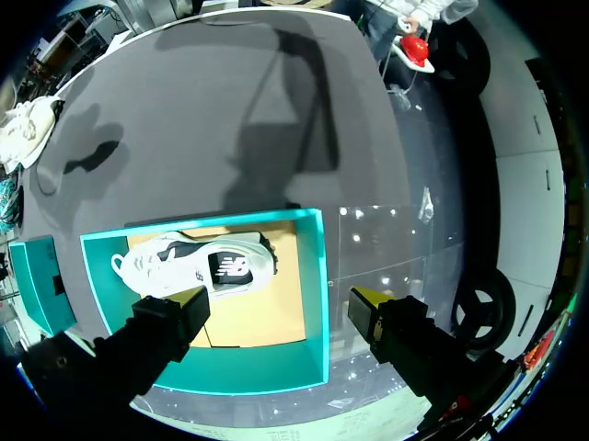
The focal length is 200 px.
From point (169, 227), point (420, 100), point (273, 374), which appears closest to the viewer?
point (169, 227)

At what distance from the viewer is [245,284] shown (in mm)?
264

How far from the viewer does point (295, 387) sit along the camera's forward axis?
0.23 m

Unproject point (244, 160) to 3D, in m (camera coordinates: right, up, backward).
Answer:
(-0.080, 0.109, -0.341)

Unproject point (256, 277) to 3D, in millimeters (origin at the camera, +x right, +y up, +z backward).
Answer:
(-41, -76, -244)

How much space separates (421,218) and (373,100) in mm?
316

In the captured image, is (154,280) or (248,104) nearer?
(154,280)

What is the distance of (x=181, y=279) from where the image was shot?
0.24m

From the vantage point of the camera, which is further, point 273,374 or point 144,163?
point 144,163

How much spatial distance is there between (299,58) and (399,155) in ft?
1.10

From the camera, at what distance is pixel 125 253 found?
0.970 feet

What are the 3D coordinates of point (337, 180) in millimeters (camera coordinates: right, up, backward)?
(96, 77, -368)

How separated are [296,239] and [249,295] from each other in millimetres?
141

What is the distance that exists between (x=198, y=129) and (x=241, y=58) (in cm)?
20.6

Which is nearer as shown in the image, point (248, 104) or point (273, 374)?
point (273, 374)

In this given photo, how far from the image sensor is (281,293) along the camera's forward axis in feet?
1.18

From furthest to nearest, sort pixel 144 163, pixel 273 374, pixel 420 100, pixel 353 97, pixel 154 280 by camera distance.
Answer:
pixel 420 100, pixel 353 97, pixel 144 163, pixel 273 374, pixel 154 280

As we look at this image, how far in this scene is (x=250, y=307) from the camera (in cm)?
35.0

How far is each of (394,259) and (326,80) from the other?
1.453ft

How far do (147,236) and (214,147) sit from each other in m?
0.22

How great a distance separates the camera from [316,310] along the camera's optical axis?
268 millimetres

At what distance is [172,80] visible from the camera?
0.992 ft

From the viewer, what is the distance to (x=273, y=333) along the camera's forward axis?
1.175 ft
